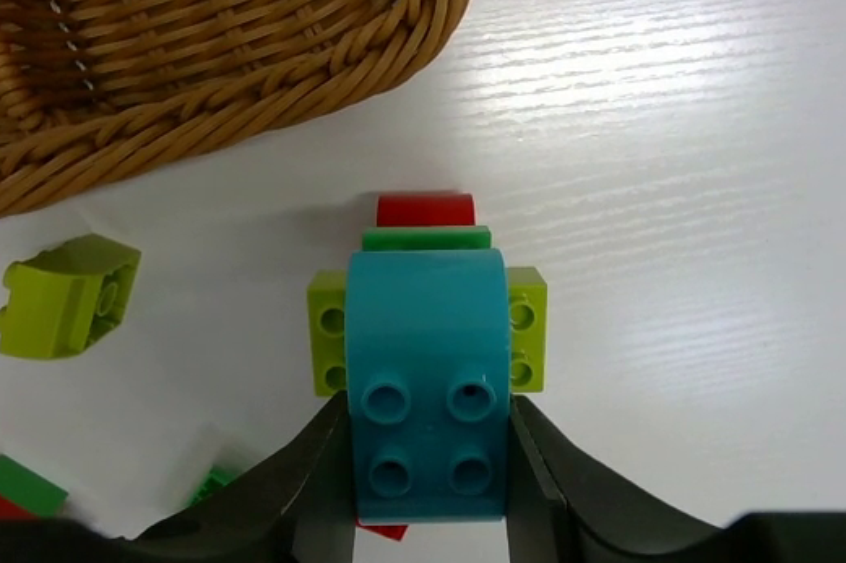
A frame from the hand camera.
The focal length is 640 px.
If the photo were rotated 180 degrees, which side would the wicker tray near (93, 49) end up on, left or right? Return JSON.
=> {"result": "right"}
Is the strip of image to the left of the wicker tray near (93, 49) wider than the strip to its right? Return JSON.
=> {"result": "no"}
